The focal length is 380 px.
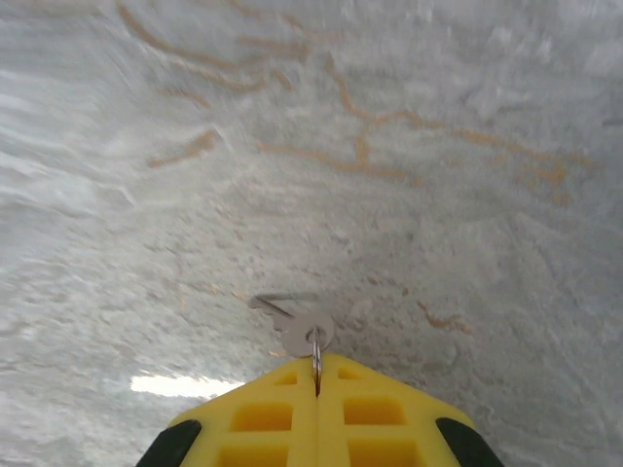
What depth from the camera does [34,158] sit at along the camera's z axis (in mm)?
121

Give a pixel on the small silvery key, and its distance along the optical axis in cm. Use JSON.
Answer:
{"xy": [306, 329], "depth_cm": 10.7}

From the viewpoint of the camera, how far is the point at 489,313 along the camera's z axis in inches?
4.07

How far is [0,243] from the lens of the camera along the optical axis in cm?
12.3

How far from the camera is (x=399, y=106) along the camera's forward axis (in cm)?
10.5

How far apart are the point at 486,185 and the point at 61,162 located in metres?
0.128

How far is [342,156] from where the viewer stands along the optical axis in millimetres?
108

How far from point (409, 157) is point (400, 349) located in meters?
0.054

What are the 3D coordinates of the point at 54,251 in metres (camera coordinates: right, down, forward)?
(-0.083, 0.006, 0.120)

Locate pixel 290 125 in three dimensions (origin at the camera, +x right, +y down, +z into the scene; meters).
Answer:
(-0.006, -0.031, 0.109)

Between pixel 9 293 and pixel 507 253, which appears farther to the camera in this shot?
pixel 9 293

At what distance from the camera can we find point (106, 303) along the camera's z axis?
0.118 metres

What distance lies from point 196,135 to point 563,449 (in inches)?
5.33

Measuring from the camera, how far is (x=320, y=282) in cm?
10.9

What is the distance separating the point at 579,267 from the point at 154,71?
0.133 metres

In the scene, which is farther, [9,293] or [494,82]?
[9,293]

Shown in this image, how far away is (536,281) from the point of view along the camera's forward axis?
4.00 inches
